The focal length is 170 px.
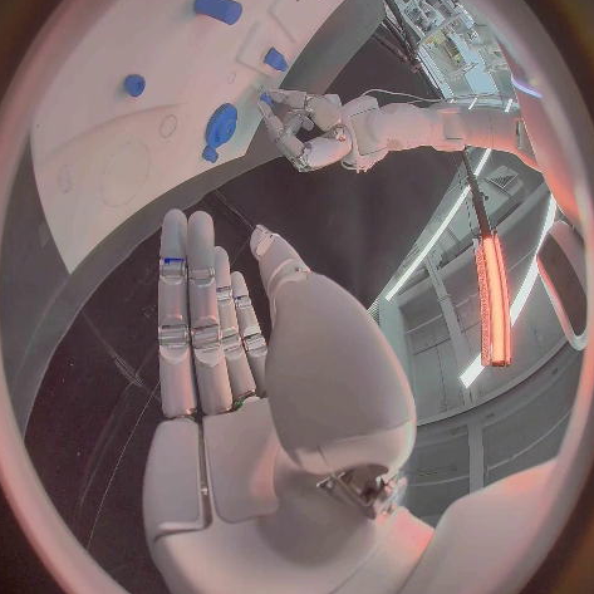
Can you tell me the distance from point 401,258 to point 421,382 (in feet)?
6.154

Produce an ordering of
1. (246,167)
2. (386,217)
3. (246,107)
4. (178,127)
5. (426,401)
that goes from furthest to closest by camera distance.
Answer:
(426,401) > (386,217) > (246,167) > (246,107) > (178,127)

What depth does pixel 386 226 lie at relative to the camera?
3.647 feet

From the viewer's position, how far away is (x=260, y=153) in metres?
0.456

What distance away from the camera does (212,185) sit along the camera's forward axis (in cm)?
32.5

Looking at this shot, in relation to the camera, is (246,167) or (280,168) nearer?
(246,167)

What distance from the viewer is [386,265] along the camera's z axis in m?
1.250

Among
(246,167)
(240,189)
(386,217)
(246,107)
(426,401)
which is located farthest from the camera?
(426,401)

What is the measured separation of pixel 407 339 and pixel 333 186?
2418 mm

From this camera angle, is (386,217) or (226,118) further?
(386,217)

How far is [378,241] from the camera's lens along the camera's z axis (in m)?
1.158

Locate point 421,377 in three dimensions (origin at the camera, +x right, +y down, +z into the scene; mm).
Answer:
(1913, 989, 2104)

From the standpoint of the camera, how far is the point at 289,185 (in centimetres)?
92.5

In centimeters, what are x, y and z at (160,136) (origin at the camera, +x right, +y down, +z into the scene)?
(-14.7, -14.0, 11.4)

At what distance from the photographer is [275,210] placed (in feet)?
3.223

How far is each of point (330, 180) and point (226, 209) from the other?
633 mm

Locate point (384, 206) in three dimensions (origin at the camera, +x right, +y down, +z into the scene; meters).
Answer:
(0.624, -0.508, 1.046)

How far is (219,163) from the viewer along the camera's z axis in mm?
283

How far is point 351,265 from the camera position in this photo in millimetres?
1223

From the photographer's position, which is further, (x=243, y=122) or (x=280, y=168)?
(x=280, y=168)

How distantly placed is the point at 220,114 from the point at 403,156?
1248mm

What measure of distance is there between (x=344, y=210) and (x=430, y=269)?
224.0 centimetres

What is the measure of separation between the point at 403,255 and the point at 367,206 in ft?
1.554
